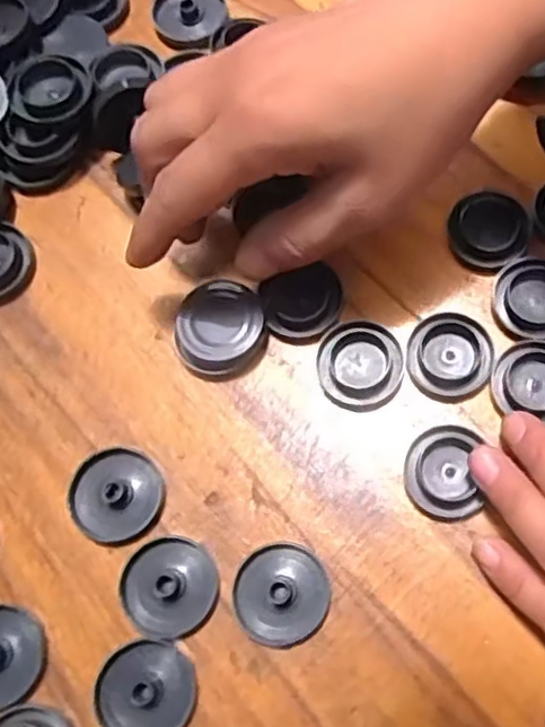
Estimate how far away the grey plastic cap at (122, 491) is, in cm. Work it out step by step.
Edges: (114, 448), (114, 546)
Real size ≈ 3.5 cm
Size in pixels = 546 − 448 = 98 px
Focal length ≈ 750 px
Distance from the camera = focal length × real size ÷ size in pixels = 750 × 3.5 ÷ 98 = 26.8 cm
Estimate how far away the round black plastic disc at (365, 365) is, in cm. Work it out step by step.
Edges: (360, 320), (360, 411)
Real size ≈ 3.4 cm
Size in pixels = 411 − 320 = 91 px
Distance from the camera = focal length × real size ÷ size in pixels = 750 × 3.4 ÷ 91 = 28.0 cm
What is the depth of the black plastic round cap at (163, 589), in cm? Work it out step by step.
Edges: (169, 537), (170, 640)
Real size ≈ 3.6 cm
Size in pixels = √((170 − 169)² + (640 − 537)²) = 103 px
Distance from the camera = focal length × real size ÷ size in pixels = 750 × 3.6 ÷ 103 = 26.2 cm
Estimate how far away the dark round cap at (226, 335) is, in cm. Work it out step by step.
Edges: (220, 279), (220, 379)
Real size ≈ 3.8 cm
Size in pixels = 379 − 279 = 100 px
Distance from the camera = focal length × real size ÷ size in pixels = 750 × 3.8 ÷ 100 = 28.5 cm
